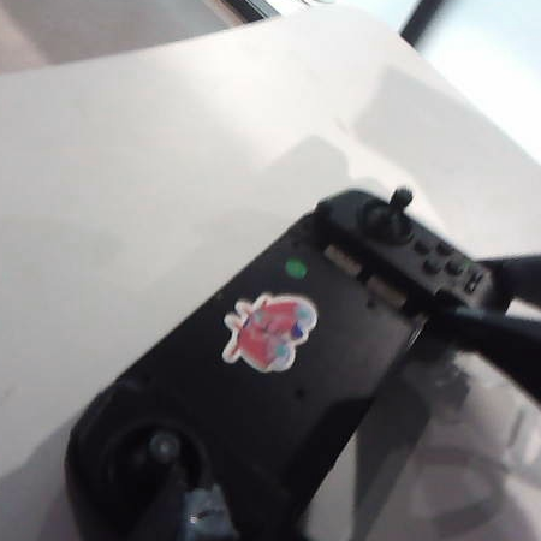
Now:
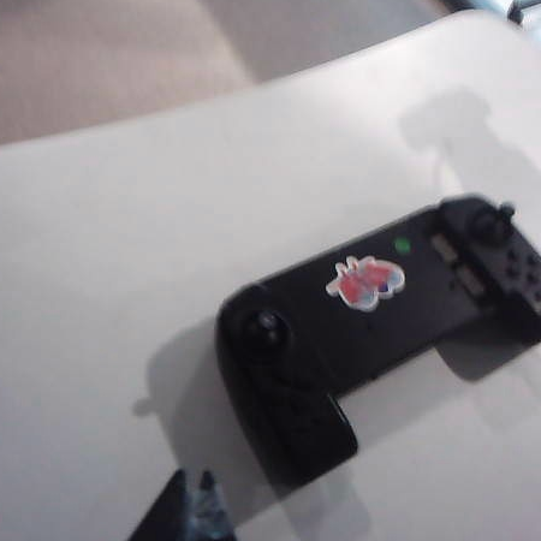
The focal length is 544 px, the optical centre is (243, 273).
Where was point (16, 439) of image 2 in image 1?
out of view
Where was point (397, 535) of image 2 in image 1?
out of view
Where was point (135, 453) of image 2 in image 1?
out of view
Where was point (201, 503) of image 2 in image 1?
on the gripper
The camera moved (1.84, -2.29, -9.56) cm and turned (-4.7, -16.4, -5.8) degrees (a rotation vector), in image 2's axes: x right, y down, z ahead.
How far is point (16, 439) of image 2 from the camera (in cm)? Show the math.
In image 1: out of view, so can't triangulate
Depth: about 29.2 cm
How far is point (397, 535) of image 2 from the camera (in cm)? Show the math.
In image 1: out of view, so can't triangulate
Depth: about 29.8 cm
